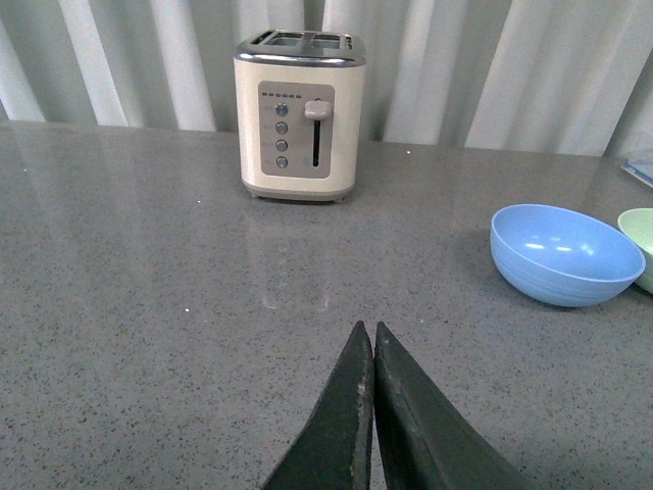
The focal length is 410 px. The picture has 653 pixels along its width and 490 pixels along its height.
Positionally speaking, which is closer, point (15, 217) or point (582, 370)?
point (582, 370)

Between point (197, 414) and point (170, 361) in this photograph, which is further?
point (170, 361)

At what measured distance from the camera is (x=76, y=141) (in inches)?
27.98

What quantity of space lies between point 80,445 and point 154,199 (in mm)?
345

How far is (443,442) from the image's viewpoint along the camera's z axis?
0.206 feet

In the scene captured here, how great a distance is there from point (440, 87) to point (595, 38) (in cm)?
25.5

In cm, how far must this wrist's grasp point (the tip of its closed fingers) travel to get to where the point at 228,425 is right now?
20.3

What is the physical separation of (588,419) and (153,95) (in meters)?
0.814

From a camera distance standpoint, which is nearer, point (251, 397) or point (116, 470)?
point (116, 470)

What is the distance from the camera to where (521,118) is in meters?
0.739

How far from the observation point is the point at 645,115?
28.60 inches

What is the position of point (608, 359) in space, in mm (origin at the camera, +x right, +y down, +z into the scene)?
(231, 89, 329)

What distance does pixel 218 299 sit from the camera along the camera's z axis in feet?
1.212

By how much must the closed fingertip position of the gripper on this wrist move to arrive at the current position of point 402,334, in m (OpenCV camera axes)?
(0.056, 0.049, 0.242)

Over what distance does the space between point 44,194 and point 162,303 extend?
1.013ft

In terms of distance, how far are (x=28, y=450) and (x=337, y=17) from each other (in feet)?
2.141

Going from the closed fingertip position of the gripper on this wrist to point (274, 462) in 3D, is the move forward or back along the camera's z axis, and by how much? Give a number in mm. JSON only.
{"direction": "forward", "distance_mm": 145}

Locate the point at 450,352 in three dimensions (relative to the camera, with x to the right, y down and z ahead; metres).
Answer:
(0.100, 0.082, 0.328)

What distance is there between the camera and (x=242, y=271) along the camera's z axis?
16.08 inches

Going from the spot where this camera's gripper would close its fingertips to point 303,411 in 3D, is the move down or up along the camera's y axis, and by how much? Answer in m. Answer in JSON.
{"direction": "down", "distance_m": 0.088}

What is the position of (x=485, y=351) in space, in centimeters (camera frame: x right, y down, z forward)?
(13.0, 8.2, 33.1)

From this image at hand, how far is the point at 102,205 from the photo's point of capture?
512 millimetres

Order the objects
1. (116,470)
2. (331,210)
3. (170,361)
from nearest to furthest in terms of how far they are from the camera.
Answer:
(116,470)
(170,361)
(331,210)

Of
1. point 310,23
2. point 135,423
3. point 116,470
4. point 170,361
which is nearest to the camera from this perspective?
point 116,470

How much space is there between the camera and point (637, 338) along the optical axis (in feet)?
1.155

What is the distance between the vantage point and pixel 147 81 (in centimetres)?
75.0

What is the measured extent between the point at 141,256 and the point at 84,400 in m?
0.177
